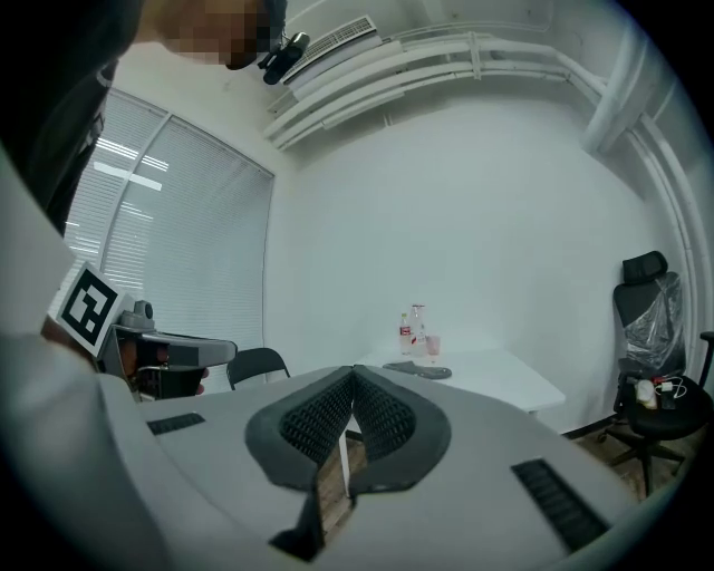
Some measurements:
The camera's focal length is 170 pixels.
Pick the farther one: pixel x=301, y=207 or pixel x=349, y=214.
pixel x=301, y=207
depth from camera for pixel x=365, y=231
1.21 m
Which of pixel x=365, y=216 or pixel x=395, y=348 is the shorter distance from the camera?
pixel x=395, y=348
